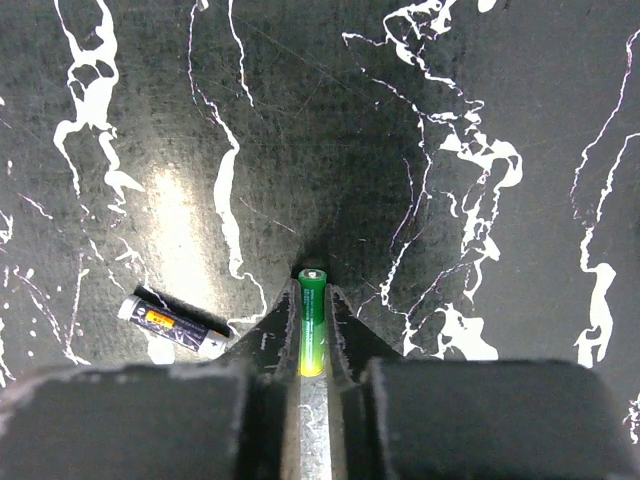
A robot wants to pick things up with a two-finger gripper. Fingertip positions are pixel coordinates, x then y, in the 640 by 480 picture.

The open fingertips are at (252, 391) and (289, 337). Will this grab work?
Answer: No

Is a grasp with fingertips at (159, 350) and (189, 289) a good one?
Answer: Yes

